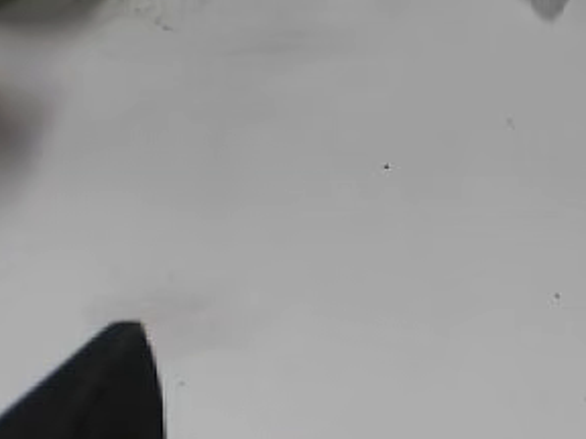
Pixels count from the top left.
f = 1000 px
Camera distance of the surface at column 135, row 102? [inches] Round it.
18

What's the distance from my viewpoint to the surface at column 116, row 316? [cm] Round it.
40

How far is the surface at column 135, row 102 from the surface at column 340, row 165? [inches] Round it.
4

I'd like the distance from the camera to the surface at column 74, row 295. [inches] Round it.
16

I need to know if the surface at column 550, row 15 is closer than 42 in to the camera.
Yes.

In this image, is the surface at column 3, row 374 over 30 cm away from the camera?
Yes.

